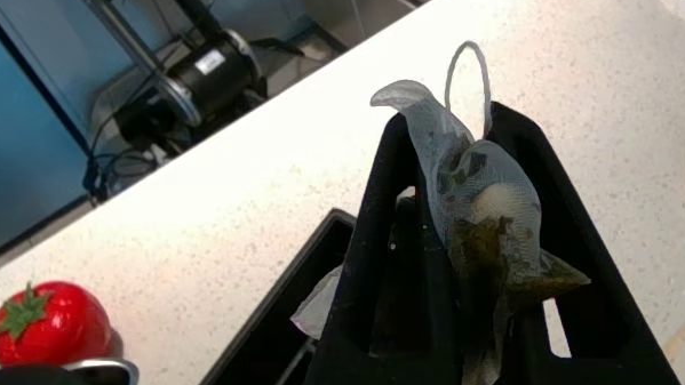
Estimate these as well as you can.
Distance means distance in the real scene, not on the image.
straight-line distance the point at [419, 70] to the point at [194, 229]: 24.4 centimeters.
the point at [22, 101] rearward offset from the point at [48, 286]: 116.6 centimeters.
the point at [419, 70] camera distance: 68.1 centimeters.
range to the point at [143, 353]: 57.2 centimeters.
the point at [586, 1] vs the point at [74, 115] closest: The point at [586, 1].
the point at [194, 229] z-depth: 63.6 centimeters.
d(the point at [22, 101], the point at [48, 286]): 129.8 centimeters.
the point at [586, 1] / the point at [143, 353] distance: 49.2 centimeters.
